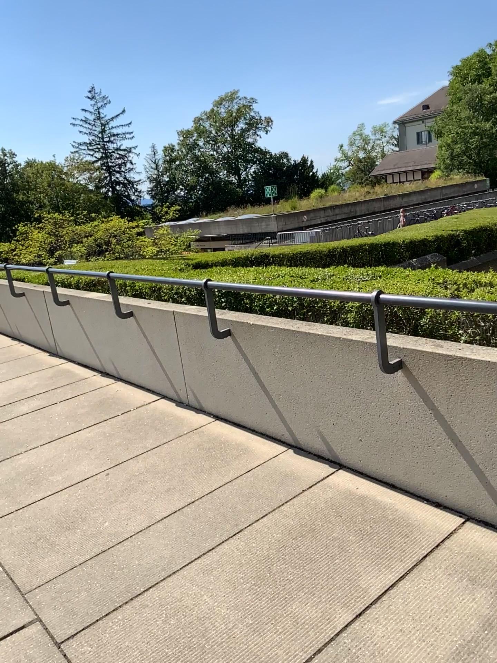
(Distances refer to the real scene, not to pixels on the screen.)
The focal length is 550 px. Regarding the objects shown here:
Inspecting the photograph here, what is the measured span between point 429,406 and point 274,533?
3.06 feet

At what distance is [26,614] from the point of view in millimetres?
2252

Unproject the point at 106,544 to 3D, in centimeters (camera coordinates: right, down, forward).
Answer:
(-68, 105, 264)

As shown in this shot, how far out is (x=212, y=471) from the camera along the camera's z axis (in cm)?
321

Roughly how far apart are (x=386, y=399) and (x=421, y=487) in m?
0.47

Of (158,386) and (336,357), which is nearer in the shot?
(336,357)

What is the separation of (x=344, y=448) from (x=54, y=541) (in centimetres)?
158

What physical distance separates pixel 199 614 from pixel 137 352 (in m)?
2.84

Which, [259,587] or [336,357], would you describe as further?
[336,357]

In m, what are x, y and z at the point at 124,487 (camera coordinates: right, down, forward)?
(-0.70, 0.93, 3.15)

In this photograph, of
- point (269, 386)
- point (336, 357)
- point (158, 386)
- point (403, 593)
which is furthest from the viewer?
point (158, 386)

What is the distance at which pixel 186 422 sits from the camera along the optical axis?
4.01m

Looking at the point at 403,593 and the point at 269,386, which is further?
the point at 269,386

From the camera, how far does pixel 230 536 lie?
8.48 ft

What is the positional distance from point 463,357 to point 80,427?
2783 millimetres

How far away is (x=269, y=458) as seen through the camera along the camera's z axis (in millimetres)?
3283

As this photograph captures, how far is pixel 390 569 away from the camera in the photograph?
88.0 inches

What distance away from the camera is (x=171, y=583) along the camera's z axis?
2322 mm

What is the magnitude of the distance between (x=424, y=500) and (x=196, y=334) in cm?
194

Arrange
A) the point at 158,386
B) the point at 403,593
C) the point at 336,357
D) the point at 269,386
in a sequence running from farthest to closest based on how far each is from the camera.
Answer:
the point at 158,386
the point at 269,386
the point at 336,357
the point at 403,593

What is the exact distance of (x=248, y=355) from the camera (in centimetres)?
354

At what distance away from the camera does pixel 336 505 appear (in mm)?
2725

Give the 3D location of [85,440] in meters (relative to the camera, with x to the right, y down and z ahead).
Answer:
(-1.12, 0.80, 3.81)
